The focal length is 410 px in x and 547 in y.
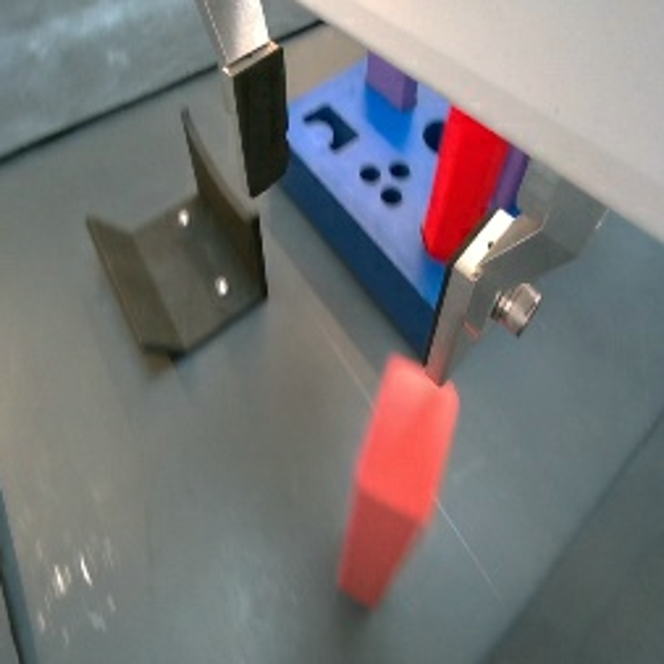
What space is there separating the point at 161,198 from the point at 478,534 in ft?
1.187

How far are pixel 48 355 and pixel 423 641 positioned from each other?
1.058 feet

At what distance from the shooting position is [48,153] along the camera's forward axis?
1.412ft

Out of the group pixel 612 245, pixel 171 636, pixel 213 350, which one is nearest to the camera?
pixel 171 636

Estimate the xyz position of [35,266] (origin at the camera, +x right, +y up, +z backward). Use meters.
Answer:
(-0.269, 0.045, -0.364)

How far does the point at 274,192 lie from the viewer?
413mm

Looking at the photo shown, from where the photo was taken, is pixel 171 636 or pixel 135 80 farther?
pixel 135 80

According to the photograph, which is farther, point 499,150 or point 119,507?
point 119,507

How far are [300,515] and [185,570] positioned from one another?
78mm

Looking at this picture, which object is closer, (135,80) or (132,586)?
(132,586)

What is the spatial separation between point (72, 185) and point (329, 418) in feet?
1.068

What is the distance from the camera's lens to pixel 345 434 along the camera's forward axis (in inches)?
11.99

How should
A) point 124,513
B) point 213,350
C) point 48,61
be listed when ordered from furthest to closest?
point 48,61, point 213,350, point 124,513

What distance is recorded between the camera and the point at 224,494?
0.928 feet

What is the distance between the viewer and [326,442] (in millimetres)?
301

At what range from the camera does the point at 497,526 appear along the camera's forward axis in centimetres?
27.9

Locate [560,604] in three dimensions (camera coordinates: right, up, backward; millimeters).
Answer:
(135, -121, -241)

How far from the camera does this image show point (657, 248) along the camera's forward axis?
1.300 feet

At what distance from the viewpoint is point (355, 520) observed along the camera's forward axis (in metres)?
0.160

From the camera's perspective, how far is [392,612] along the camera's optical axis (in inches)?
10.03

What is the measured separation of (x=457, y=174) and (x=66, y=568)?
31.6 cm

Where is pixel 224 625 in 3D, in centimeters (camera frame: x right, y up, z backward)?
(-6.6, -13.6, -24.8)
